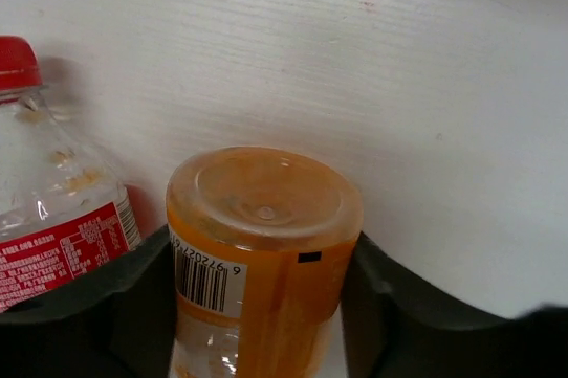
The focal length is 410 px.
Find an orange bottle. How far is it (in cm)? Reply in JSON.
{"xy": [259, 267], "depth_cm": 11.0}
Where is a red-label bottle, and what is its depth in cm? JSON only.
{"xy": [18, 183], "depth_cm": 13.2}
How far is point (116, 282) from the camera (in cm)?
9.8
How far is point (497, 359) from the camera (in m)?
0.05
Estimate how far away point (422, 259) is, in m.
0.18
